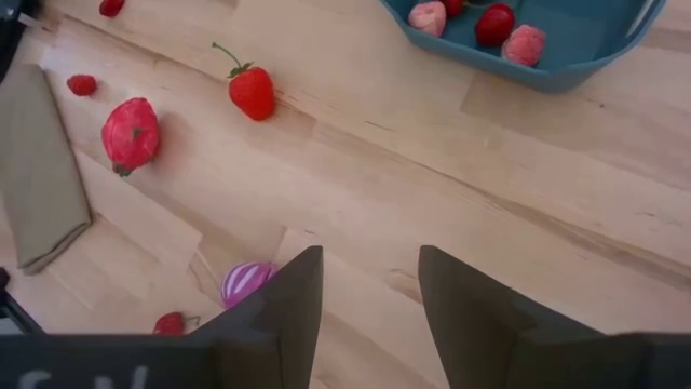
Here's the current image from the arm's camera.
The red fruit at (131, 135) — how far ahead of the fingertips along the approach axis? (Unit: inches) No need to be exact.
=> approx. 9 inches
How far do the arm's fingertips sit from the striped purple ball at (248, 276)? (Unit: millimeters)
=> approx. 172 millimeters
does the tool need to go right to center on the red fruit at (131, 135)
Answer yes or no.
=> no
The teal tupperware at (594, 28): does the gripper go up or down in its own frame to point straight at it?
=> up
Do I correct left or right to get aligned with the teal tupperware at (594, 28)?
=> right
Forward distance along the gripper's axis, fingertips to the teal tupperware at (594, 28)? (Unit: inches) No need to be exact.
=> approx. 6 inches
